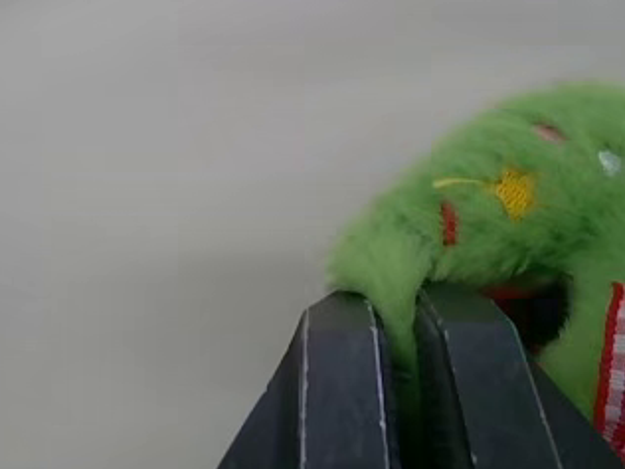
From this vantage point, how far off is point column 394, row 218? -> 3.9 in
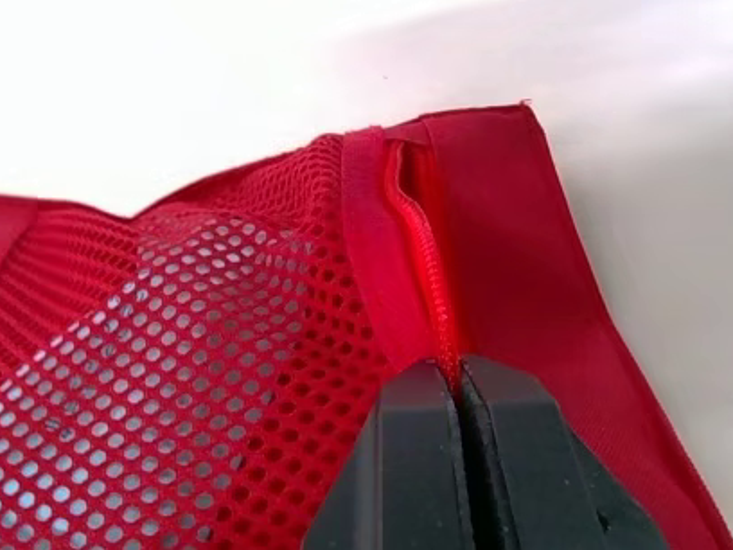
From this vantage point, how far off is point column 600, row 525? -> 2.4 in
